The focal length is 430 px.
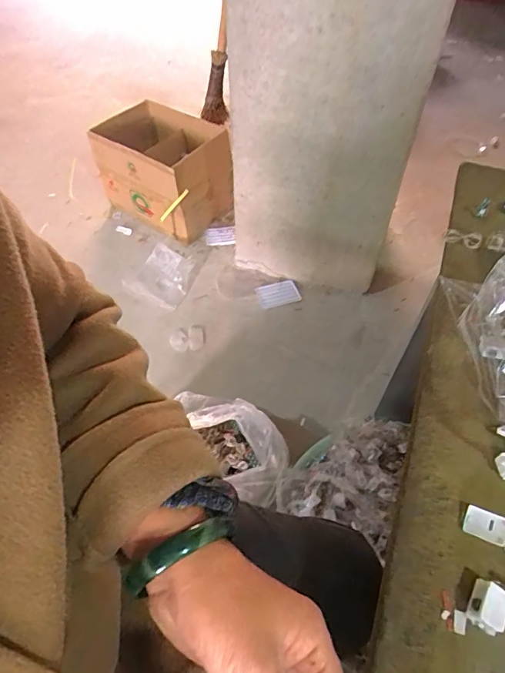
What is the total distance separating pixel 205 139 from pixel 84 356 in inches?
49.14

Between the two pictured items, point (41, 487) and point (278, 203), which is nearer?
point (41, 487)

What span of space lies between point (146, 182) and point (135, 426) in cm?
121.1

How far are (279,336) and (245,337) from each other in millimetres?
102

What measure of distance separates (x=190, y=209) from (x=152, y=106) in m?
0.420

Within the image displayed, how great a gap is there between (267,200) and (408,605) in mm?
1032

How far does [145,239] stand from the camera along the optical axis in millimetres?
1505

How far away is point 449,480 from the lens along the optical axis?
331 mm

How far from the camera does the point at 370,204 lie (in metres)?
1.062

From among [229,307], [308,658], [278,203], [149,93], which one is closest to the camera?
[308,658]

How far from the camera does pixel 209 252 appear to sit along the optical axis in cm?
145.5

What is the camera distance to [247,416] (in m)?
0.905

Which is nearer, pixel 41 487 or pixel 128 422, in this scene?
pixel 41 487

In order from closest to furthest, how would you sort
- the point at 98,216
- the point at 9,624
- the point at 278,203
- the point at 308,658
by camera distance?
the point at 9,624 → the point at 308,658 → the point at 278,203 → the point at 98,216

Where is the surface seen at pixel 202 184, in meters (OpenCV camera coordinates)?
(-0.160, -0.484, 1.376)

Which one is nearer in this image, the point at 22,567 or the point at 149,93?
the point at 22,567

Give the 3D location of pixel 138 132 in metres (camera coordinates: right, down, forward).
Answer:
(-0.391, -0.699, 1.480)

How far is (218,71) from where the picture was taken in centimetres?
131.5

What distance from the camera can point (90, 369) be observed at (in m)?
0.289

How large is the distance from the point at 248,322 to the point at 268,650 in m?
1.124

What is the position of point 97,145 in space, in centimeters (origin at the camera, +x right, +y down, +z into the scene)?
(-48.7, -60.1, 136.0)

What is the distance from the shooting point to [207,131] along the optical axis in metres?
1.352

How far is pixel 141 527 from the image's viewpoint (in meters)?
0.244
